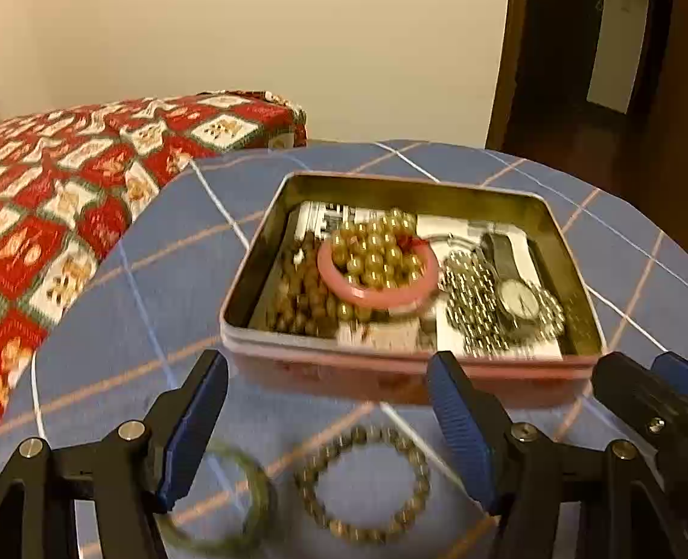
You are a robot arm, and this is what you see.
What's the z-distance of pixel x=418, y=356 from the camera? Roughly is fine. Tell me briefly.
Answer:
Close to 160 mm.
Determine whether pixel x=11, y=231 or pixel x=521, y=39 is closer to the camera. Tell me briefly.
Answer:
It looks like pixel x=11, y=231 is nearer.
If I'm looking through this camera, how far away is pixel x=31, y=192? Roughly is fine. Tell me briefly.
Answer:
It's roughly 328 mm from the lens.
